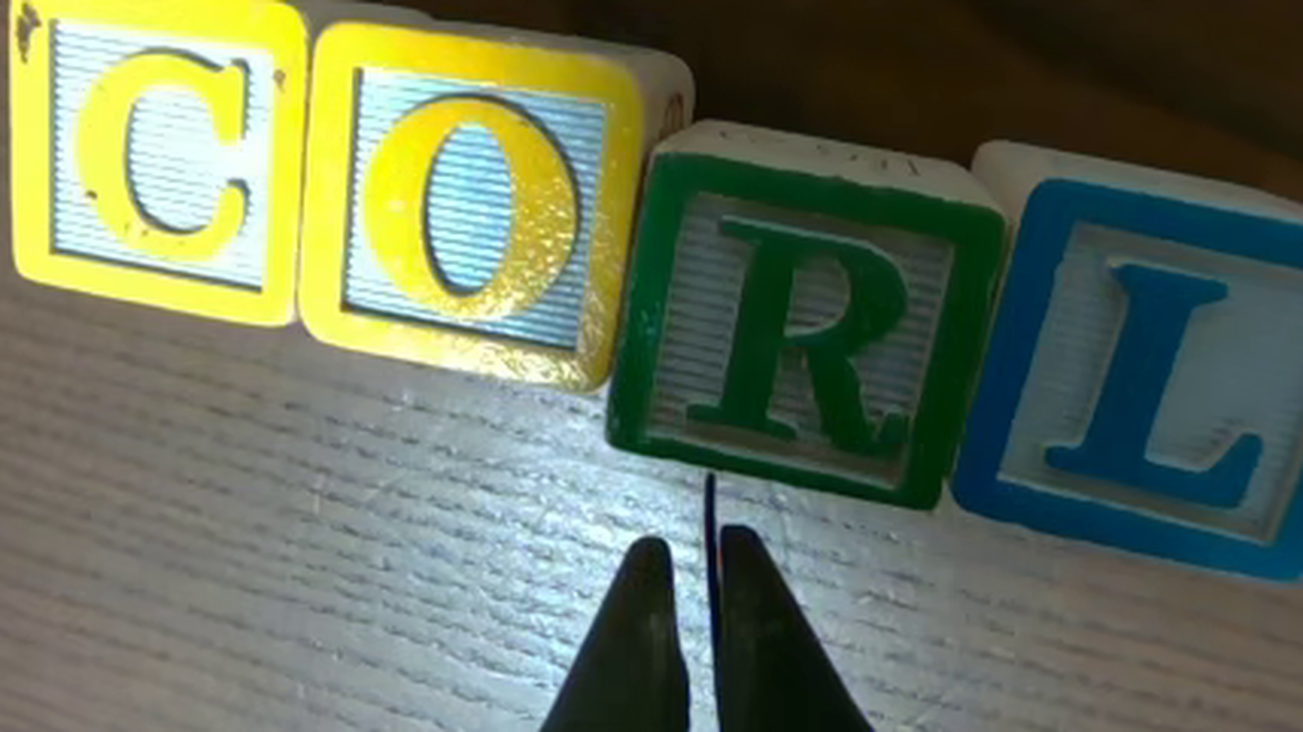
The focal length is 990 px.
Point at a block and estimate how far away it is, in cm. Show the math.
Position in the image: (818, 247)
Endpoints: (632, 276), (983, 346)
Span in pixels = √((983 − 632)² + (346 − 276)²) = 358 px
Physical span ≈ 3.0 cm
Distance from the camera = focal length × physical span ÷ span in pixels = 990 × 3.0 ÷ 358 = 8.3 cm
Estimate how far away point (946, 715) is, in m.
0.121
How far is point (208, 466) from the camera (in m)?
0.132
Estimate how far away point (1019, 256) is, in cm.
7.9
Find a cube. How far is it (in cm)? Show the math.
Position in the image: (487, 126)
Endpoints: (455, 367), (511, 31)
Span in pixels = √((511 − 455)² + (367 − 31)²) = 341 px
Physical span ≈ 3.0 cm
Distance from the camera = focal length × physical span ÷ span in pixels = 990 × 3.0 ÷ 341 = 8.7 cm
